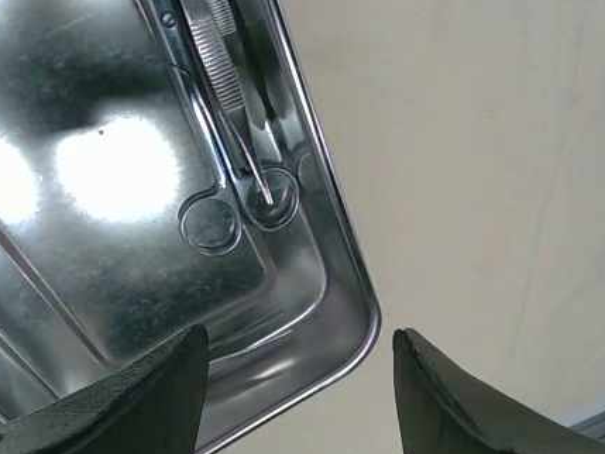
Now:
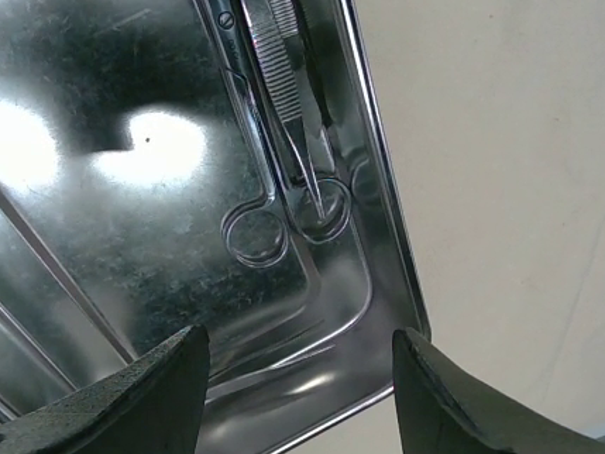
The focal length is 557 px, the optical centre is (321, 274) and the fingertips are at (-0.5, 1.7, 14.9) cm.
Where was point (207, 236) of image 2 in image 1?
[163, 225]
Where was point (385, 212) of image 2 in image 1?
[330, 202]
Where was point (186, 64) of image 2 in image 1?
[134, 61]
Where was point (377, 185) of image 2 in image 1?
[320, 176]
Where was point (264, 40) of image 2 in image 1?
[204, 37]
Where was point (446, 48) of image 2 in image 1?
[377, 46]
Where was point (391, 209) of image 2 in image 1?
[334, 199]
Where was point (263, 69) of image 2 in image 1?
[205, 65]
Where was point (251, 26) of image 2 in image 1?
[192, 24]
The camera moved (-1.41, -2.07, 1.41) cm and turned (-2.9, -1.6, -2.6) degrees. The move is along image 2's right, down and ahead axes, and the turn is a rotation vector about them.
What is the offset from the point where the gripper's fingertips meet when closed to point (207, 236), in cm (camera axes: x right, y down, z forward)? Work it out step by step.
Match in image 1: (163, 225)
Lens distortion: small
Without the rotation = (163, 225) rotated by (2.9, 1.6, 2.6) degrees = (182, 190)
Shift in y = 190 - 236 = -46 px
Pixels from centre = 190 - 274 = -84 px
Depth = (focal length * move down - pixels from centre * move ahead) / shift = (557 * (-2.07) - (-84) * 1.41) / (-46) = (-1152.99 - (-118.44)) / (-46) = -1034.55 / (-46) = 22.5 cm
Right of the camera = (x - centre x) * depth / focal length = (207 - 321) * 22.5 / 557 = -4.6 cm
Down from the camera = (y - centre y) * depth / focal length = (236 - 274) * 22.5 / 557 = -1.5 cm
From the fingertips = (right, down, depth) - fingertips = (-4.6, -1.5, 22.5) - (-0.5, 1.7, 14.9) = (-4.1, -3.2, 7.6) cm
If I closed now, would that point be between the fingertips? no
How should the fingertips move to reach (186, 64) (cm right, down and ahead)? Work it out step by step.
Match in image 1: (134, 61)
Lens distortion: small
Without the rotation = (134, 61) rotated by (2.9, 1.6, 2.6) degrees = (158, 22)
Shift in y = 22 - 64 = -42 px
Pixels from centre = 22 - 274 = -252 px
Depth = (focal length * move down - pixels from centre * move ahead) / shift = (557 * (-2.07) - (-252) * 1.41) / (-42) = (-1152.99 - (-355.32)) / (-42) = -797.67 / (-42) = 19.0 cm
Right of the camera = (x - centre x) * depth / focal length = (186 - 321) * 19.0 / 557 = -4.6 cm
Down from the camera = (y - centre y) * depth / focal length = (64 - 274) * 19.0 / 557 = -7.2 cm
From the fingertips = (right, down, depth) - fingertips = (-4.6, -7.2, 19.0) - (-0.5, 1.7, 14.9) = (-4.1, -8.9, 4.1) cm
If I closed now, would that point be between the fingertips? no
